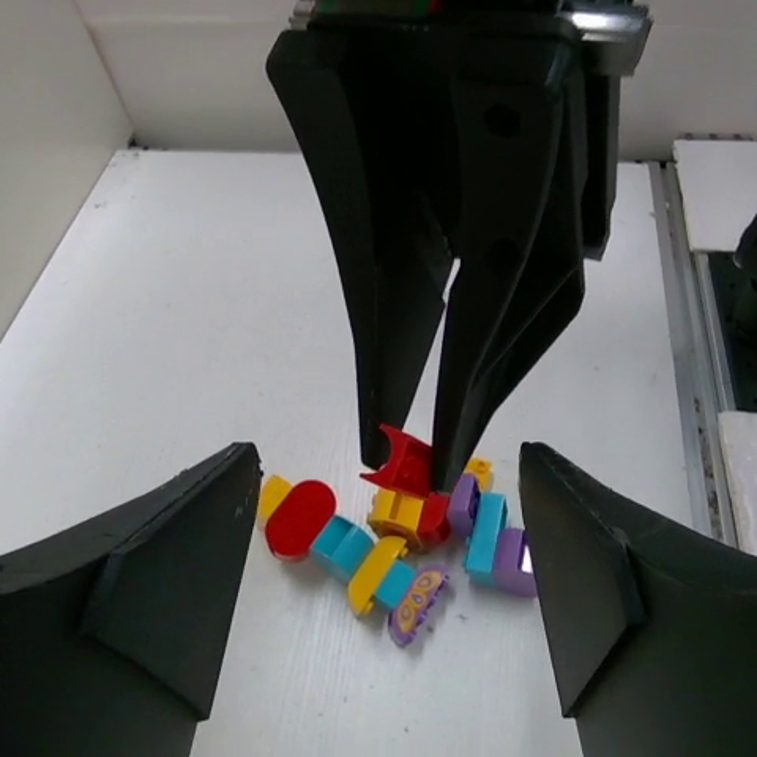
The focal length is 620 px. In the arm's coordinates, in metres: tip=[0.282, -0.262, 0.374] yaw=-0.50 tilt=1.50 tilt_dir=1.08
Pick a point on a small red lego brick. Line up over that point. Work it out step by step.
Small red lego brick: at (406, 473)
Going straight down, the gripper lands at: (441, 695)
Error right in the picture ~ 0.003 m
Error up in the picture ~ 0.007 m
Picture right, in the arm's axes = (cos(yaw), sin(yaw)) = (cos(-0.50), sin(-0.50)) = (0.878, -0.479)
Picture up, in the arm's axes = (-sin(yaw), cos(yaw)) = (0.479, 0.878)
Move = error right * picture right + error up * picture up = 0.003 * (0.878, -0.479) + 0.007 * (0.479, 0.878) = (0.006, 0.005) m
New position = tip + move = (0.282, -0.262) + (0.006, 0.005) = (0.288, -0.257) m
Length of the move = sqrt(0.006**2 + 0.005**2) = 0.008 m
Lined up before the move (within 0.02 m)? 0.008 < 0.02, so yes
